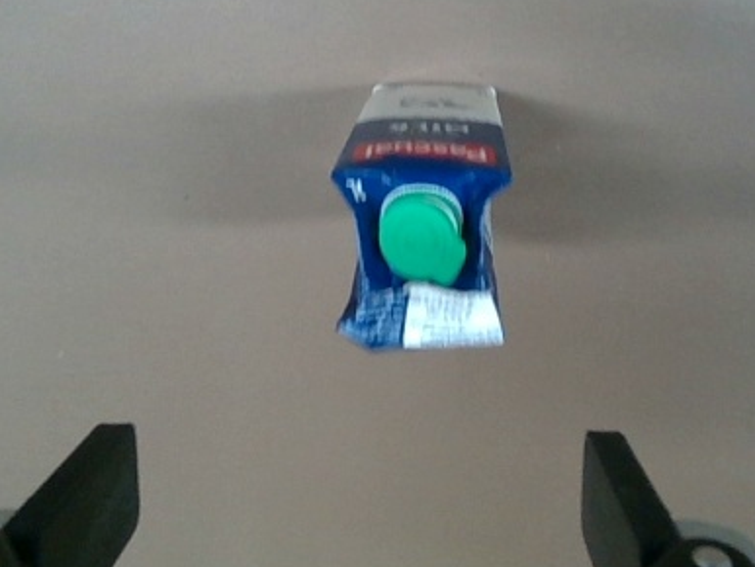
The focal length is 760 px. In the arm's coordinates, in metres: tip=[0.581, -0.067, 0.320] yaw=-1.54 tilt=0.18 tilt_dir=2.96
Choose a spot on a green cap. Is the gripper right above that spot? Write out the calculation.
Green cap: at (417, 235)
Spot straight below the gripper: (393, 263)
Gap right in the picture ≈ 0.009 m
Gap up in the picture ≈ 0.012 m
Picture right, in the arm's axes = (cos(yaw), sin(yaw)) = (cos(-1.54), sin(-1.54)) = (0.031, -1.000)
Picture up, in the arm's axes = (-sin(yaw), cos(yaw)) = (1.000, 0.031)
Move = gap right · picture right + gap up · picture up = 0.009 · (0.031, -1.000) + 0.012 · (1.000, 0.031) = (0.012, -0.009) m
Target = tip + move = (0.581, -0.067) + (0.012, -0.009) = (0.593, -0.076) m
Distance to move = √(0.012² + (-0.009)²) = 0.015 m
Lined up (within 0.02 m)? 0.015 < 0.02, so yes
